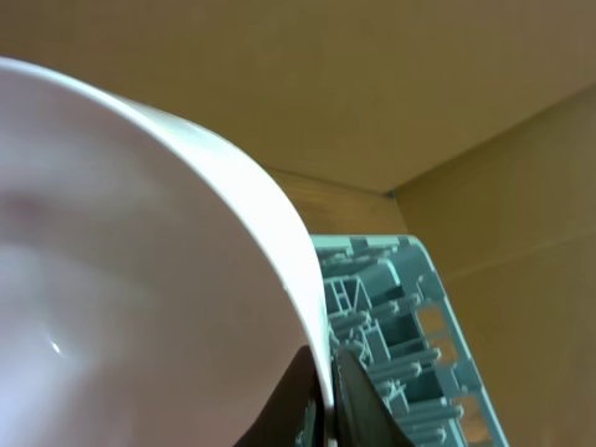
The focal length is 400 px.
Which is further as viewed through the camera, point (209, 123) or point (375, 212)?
point (375, 212)

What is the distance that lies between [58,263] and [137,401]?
0.05 metres

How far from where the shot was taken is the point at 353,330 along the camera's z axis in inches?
15.27

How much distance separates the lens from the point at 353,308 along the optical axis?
40.4cm

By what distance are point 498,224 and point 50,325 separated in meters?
0.62

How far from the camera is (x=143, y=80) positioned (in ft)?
0.91

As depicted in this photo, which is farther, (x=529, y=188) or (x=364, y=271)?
(x=529, y=188)

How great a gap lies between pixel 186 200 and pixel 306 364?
0.06 m

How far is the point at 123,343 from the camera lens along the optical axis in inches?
5.22

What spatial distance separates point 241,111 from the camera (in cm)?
34.5

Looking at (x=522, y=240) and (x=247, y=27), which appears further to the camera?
(x=522, y=240)

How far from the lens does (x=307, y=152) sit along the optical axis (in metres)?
0.45

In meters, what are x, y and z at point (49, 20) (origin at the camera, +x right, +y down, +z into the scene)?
(-0.130, -0.106, 0.218)

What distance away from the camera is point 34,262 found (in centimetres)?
12.8

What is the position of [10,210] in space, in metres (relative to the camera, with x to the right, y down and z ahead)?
(-0.082, -0.004, 0.119)

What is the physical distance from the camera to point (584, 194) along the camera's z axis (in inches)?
21.39

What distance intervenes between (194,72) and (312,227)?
22.4 cm

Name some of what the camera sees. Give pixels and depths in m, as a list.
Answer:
- bowl (93, 250): 0.127 m
